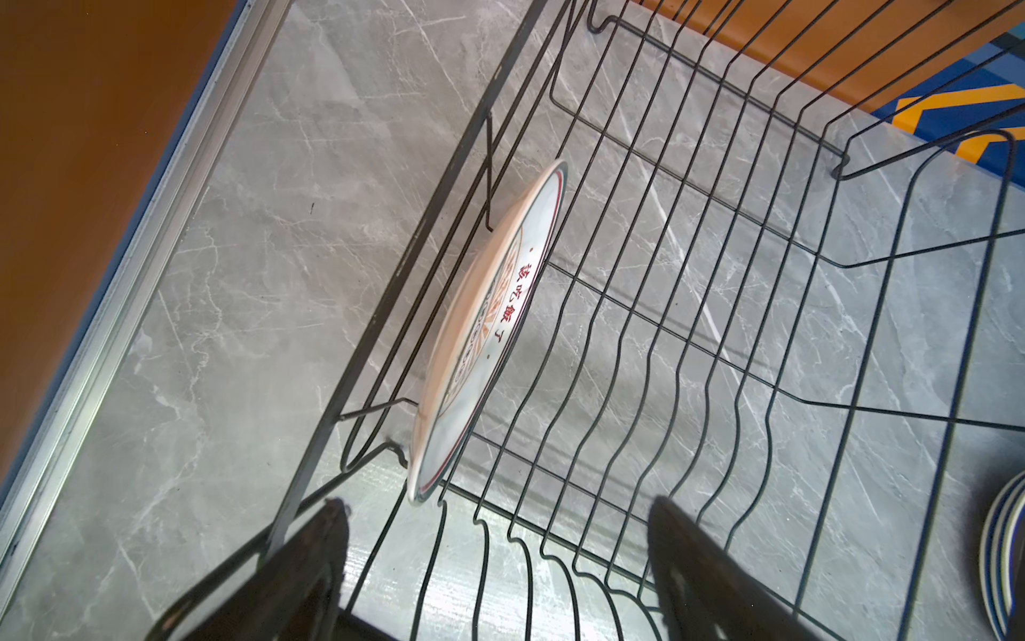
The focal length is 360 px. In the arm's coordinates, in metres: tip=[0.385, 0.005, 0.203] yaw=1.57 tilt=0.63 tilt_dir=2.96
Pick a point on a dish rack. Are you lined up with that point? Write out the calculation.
Dish rack: at (642, 401)
Going straight down, the gripper lands at: (463, 423)
Offset right in the picture ~ 0.142 m
Offset up in the picture ~ 0.015 m
Picture right, in the arm's axes = (cos(yaw), sin(yaw)) = (cos(1.57), sin(1.57)) = (0.001, 1.000)
Picture up, in the arm's axes = (-sin(yaw), cos(yaw)) = (-1.000, 0.001)
Move = offset right * picture right + offset up * picture up = 0.142 * (0.001, 1.000) + 0.015 * (-1.000, 0.001) = (-0.015, 0.142) m
Target = tip + move = (0.385, 0.005) + (-0.015, 0.142) = (0.370, 0.147) m
Length of the move = sqrt((-0.015)**2 + 0.142**2) = 0.143 m
Lined up (within 0.02 m)? 0.143 >= 0.02, so no
